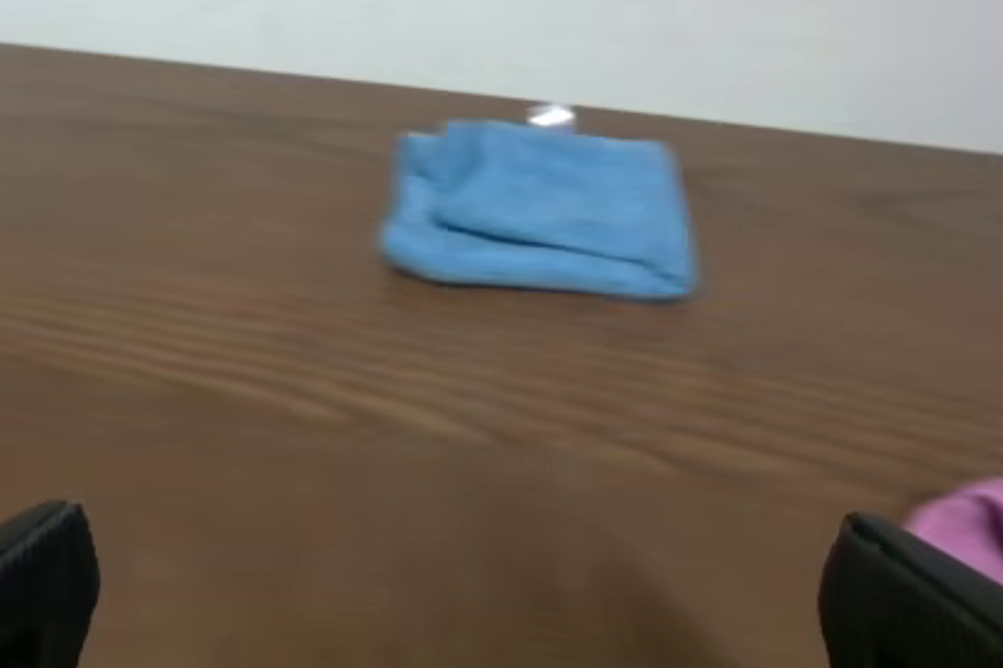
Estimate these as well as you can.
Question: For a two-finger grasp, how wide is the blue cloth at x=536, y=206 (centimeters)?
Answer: 15.6 cm

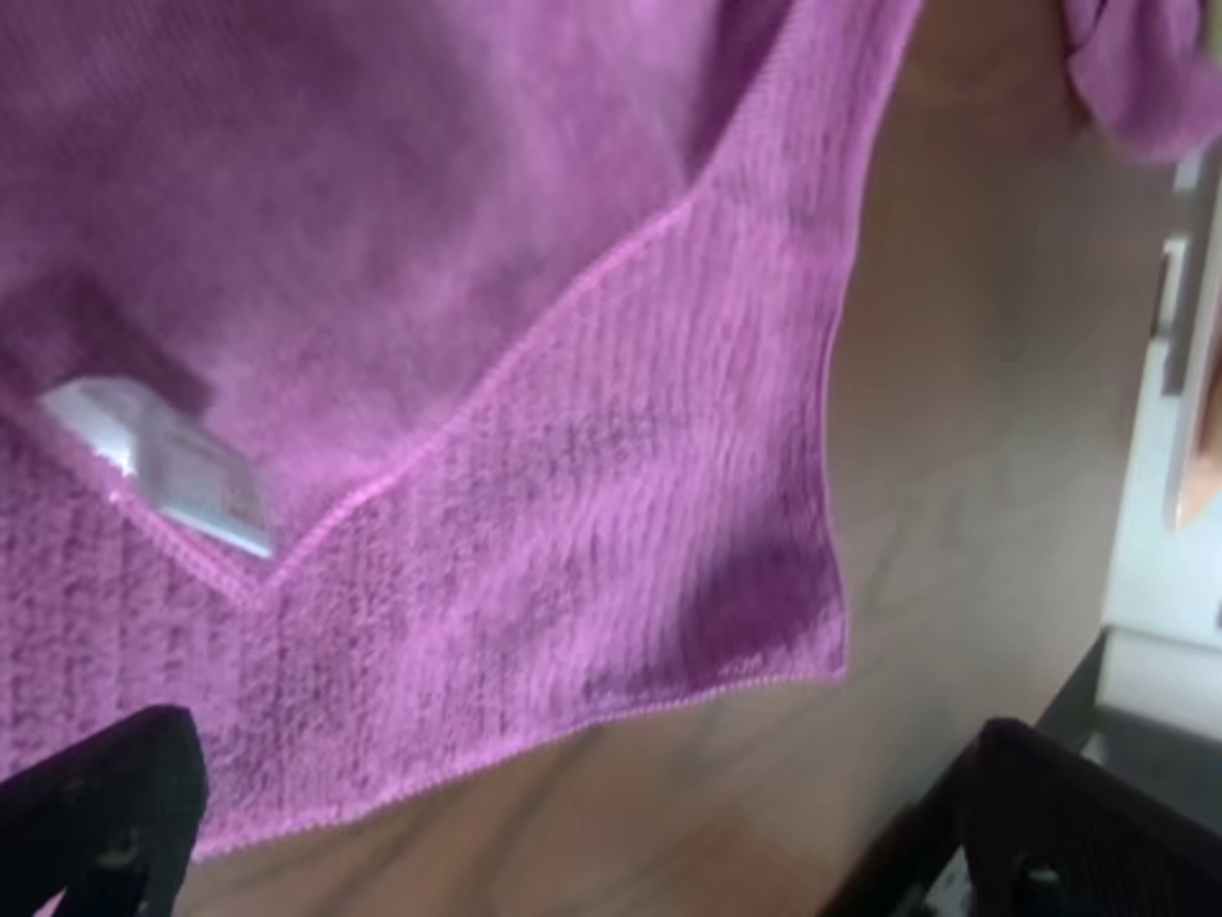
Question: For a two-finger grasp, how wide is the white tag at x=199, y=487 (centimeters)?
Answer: 1.4 cm

